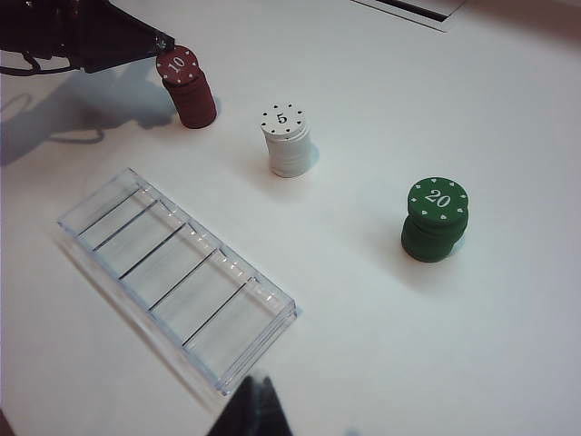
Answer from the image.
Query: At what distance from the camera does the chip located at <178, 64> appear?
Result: The chip located at <178, 64> has a depth from the camera of 15.4 inches.
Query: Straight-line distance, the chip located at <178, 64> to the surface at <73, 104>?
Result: Straight-line distance, the chip located at <178, 64> to the surface at <73, 104>: 6.9 inches.
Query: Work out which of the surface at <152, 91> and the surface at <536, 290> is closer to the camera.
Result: In this photo, of the surface at <152, 91> and the surface at <536, 290>, the one closer to the camera is the surface at <536, 290>.
